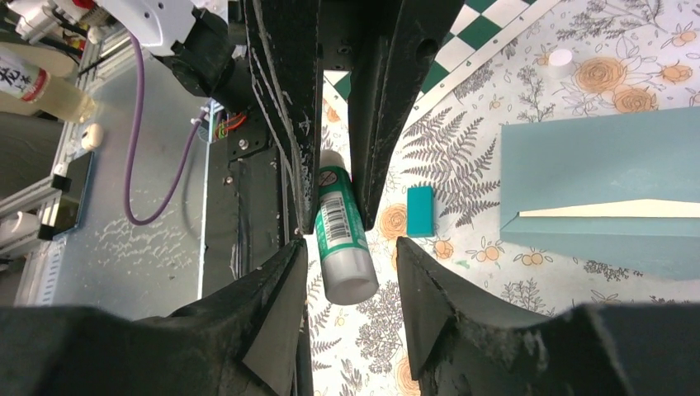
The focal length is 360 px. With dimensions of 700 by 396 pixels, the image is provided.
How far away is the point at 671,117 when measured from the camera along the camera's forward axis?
29.7 cm

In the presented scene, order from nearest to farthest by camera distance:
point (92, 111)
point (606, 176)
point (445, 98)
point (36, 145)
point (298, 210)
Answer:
point (298, 210) → point (606, 176) → point (445, 98) → point (92, 111) → point (36, 145)

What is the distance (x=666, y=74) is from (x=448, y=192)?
21.2 cm

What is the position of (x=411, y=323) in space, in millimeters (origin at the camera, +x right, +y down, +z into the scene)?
(18, 38, 112)

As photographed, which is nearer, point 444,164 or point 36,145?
point 444,164

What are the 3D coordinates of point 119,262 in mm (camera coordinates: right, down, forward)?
(-363, 94, 549)

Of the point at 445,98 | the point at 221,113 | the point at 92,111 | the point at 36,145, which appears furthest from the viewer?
the point at 36,145

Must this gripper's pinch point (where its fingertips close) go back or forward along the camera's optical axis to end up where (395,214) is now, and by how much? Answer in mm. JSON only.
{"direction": "forward", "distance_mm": 227}

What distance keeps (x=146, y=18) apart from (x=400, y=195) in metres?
0.324

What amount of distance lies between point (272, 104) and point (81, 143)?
31.35 inches

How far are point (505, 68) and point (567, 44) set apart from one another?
61 millimetres

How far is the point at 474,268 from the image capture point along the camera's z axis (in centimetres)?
32.4

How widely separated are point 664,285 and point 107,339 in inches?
13.61

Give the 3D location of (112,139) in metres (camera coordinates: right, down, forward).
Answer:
(-0.471, -0.122, 0.691)

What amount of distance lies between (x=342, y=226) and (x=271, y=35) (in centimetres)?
6.9

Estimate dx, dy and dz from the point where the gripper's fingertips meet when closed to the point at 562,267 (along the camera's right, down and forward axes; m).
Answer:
(0.175, 0.036, 0.145)

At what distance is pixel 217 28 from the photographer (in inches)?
16.74

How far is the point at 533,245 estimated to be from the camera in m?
0.309

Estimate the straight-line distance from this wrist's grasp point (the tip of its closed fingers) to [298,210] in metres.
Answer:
0.027

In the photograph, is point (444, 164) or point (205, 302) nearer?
point (205, 302)

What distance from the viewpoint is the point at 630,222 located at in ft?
0.932

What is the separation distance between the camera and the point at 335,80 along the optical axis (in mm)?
478

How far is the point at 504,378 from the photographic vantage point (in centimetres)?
5.0

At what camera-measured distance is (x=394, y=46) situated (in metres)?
0.113

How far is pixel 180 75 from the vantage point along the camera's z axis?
430mm

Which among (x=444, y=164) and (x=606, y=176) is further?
(x=444, y=164)

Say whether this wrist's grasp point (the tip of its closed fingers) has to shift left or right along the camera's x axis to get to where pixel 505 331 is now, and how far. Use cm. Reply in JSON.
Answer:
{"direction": "right", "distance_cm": 1.9}
